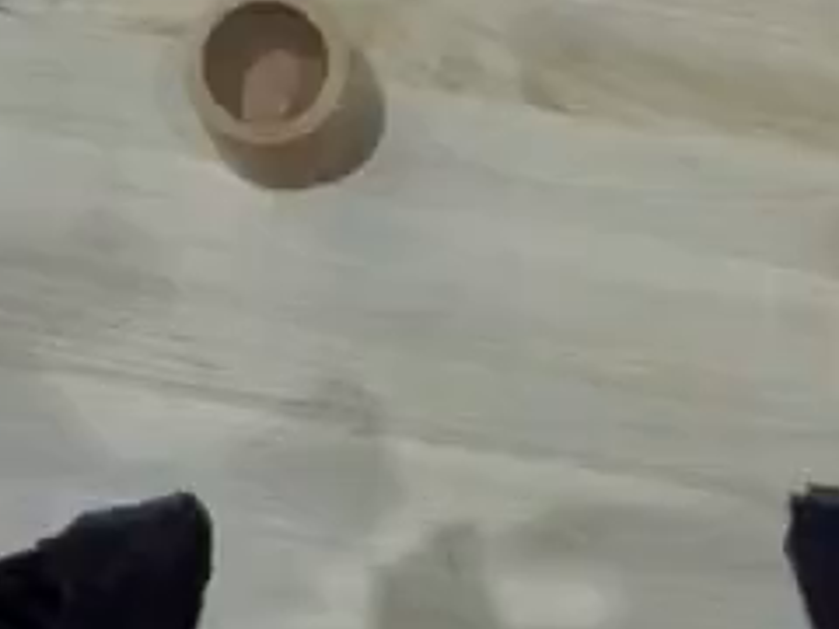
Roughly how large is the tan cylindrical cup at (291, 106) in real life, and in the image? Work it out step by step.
True size: about 6.9 cm
Edge pixels: (238, 2), (328, 180)
Apparent size = sqrt((328 - 238)^2 + (180 - 2)^2) = 199 px
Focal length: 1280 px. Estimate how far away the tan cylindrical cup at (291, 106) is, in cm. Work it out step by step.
Distance from the camera = focal length * true size / apparent size = 1280 * 6.9 / 199 = 44.4 cm
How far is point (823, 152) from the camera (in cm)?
50.3
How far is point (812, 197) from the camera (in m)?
0.50
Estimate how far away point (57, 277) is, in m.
0.48
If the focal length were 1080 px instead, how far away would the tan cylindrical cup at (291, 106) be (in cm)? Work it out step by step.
Distance from the camera = focal length * true size / apparent size = 1080 * 6.9 / 199 = 37.4 cm
